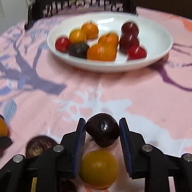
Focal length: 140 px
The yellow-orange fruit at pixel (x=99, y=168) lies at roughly 9.6 cm from the camera.
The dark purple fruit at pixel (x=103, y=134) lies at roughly 11.5 cm from the camera.
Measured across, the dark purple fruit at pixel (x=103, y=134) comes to 2.6 cm.
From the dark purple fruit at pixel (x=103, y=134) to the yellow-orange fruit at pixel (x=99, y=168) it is 3.1 cm.
